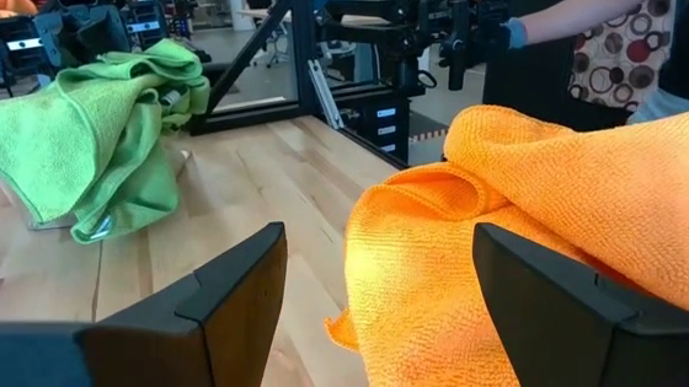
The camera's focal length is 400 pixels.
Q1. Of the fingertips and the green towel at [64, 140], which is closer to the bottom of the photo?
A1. The fingertips

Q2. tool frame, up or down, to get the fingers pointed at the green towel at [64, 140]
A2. Down

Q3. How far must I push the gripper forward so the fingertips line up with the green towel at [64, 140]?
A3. 0.254 m

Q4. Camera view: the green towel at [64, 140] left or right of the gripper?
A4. Left

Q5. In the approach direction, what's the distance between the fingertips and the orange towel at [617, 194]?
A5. 0.038 m

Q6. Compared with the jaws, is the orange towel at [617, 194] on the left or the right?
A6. Right

